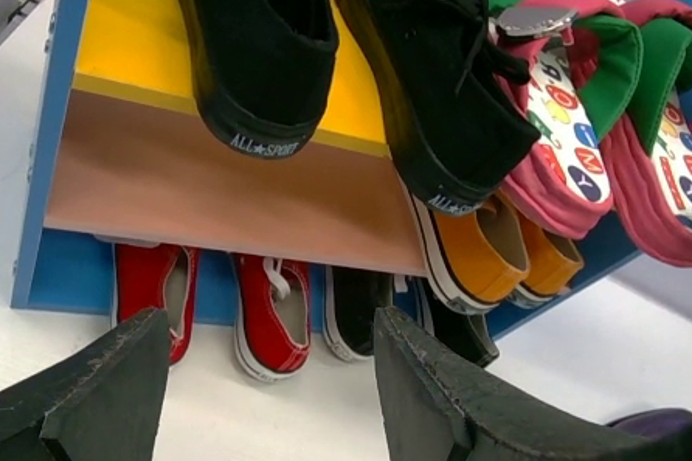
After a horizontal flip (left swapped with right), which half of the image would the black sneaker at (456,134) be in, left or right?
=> left
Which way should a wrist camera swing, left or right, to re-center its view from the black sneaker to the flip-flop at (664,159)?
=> right
